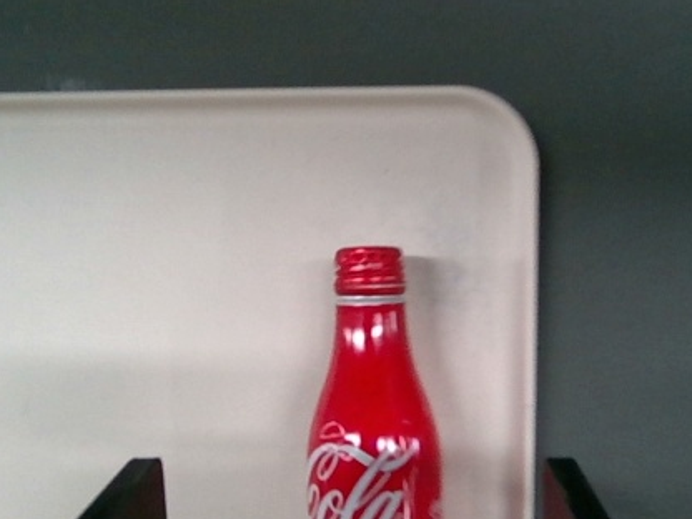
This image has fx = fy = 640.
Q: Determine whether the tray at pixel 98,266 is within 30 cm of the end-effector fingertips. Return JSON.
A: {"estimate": true}
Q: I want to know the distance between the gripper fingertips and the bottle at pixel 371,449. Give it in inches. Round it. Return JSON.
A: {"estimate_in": 3}
